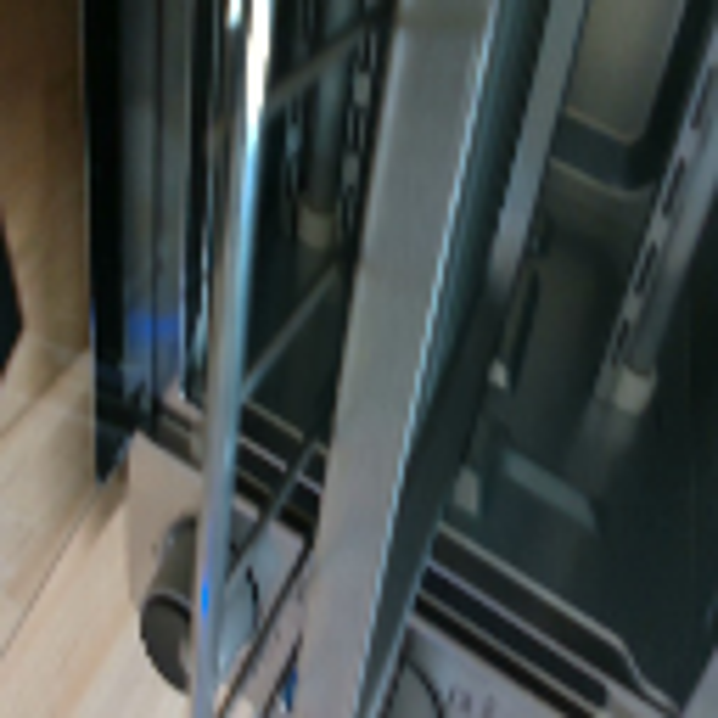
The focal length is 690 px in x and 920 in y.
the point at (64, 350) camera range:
212 millimeters
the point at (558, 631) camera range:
212 millimeters
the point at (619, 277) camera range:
310 millimeters
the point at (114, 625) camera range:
294 millimeters
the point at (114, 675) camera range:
306 millimeters
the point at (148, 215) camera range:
203 millimeters
